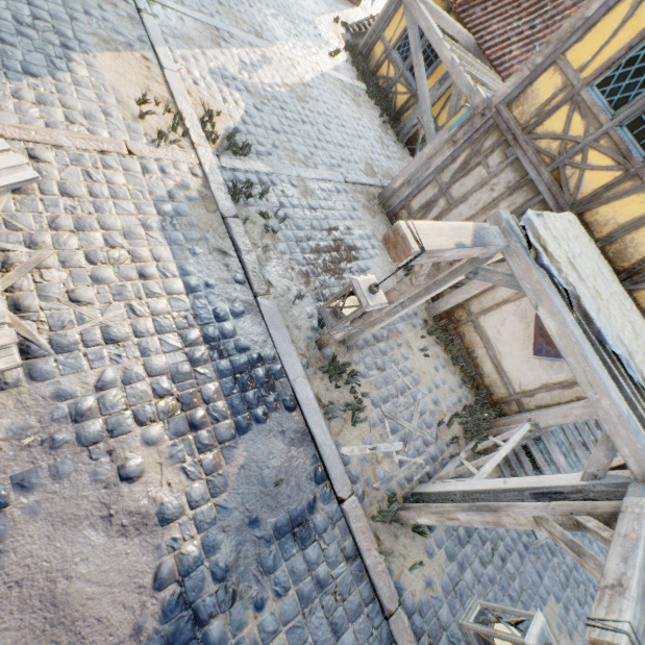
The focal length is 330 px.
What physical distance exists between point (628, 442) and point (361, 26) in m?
15.0

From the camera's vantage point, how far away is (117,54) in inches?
219

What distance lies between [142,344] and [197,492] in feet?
5.84

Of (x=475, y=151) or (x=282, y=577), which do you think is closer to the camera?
(x=282, y=577)

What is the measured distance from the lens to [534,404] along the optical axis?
21.6 ft

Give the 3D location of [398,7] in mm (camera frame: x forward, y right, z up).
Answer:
(10165, 2316, 9588)

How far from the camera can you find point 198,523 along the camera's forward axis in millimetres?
3488

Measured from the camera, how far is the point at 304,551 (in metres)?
3.95

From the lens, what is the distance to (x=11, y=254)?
3.56 m

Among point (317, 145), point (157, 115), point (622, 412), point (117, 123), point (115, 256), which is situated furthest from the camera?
point (317, 145)

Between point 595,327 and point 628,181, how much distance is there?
3.14m

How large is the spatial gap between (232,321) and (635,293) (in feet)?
20.2

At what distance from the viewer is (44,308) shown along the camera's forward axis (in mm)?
3520

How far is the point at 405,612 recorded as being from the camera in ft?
14.2

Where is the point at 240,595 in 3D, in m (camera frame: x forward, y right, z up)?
(3.43, -0.85, -2.81)

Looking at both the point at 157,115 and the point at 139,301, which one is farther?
the point at 157,115

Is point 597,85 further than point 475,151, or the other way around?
point 475,151

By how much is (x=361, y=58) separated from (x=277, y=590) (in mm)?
14234

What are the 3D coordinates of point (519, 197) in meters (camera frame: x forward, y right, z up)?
(6.10, 3.61, 2.29)

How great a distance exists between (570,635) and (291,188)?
376 inches

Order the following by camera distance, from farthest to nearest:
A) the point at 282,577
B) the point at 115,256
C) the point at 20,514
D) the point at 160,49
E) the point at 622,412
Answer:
the point at 160,49
the point at 115,256
the point at 282,577
the point at 622,412
the point at 20,514

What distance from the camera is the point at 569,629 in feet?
19.2

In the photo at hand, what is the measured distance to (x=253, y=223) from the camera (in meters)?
5.68
